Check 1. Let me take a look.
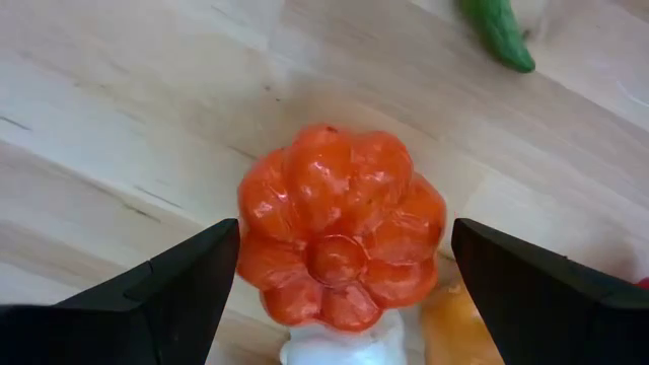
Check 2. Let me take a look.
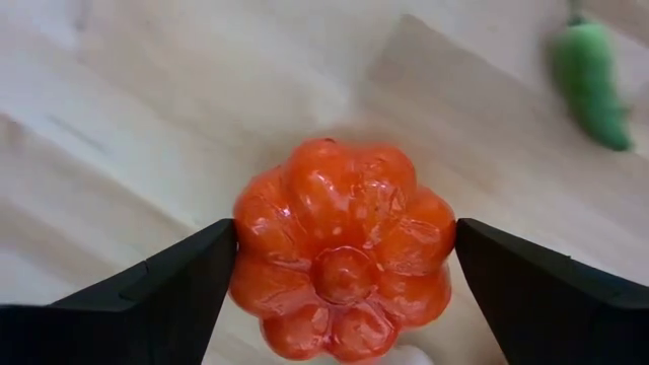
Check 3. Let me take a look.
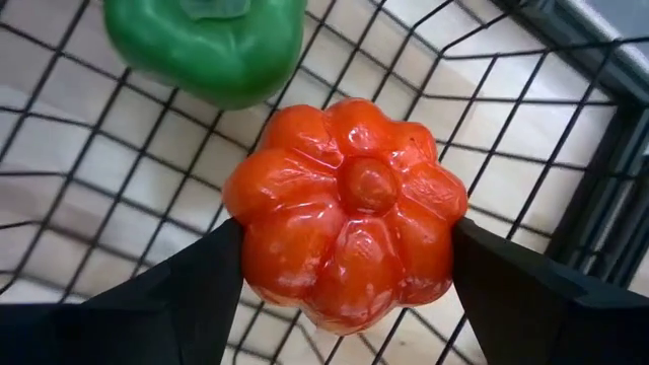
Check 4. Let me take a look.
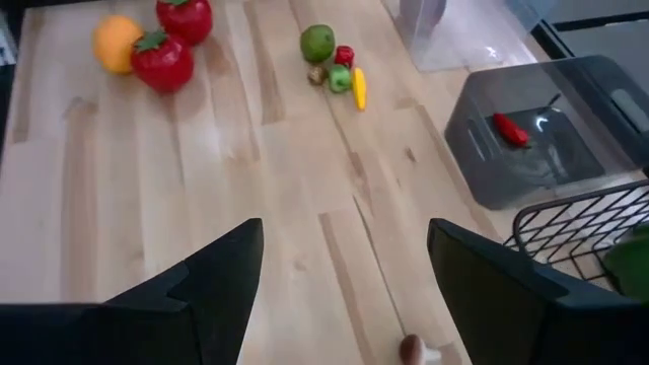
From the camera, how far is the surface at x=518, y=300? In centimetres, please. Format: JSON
{"estimate_cm": 7}
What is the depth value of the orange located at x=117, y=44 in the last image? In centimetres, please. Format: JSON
{"estimate_cm": 39}
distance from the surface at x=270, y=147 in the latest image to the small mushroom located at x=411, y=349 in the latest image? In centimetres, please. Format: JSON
{"estimate_cm": 25}
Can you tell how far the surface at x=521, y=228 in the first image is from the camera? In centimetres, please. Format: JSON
{"estimate_cm": 16}
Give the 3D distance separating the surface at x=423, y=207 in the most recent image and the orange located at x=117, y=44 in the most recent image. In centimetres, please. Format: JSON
{"estimate_cm": 40}
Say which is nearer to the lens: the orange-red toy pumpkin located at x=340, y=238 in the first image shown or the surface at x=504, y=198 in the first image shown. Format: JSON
{"estimate": "orange-red toy pumpkin located at x=340, y=238 in the first image shown"}
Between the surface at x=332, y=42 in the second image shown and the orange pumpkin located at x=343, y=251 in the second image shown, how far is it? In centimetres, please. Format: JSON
{"estimate_cm": 9}
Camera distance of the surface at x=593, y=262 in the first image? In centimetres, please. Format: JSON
{"estimate_cm": 17}
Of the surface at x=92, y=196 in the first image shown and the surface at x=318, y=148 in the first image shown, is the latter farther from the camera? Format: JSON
{"estimate": false}
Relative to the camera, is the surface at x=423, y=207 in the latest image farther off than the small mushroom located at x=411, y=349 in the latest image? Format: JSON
{"estimate": true}
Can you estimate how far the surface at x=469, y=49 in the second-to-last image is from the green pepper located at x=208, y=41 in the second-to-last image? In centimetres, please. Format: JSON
{"estimate_cm": 18}
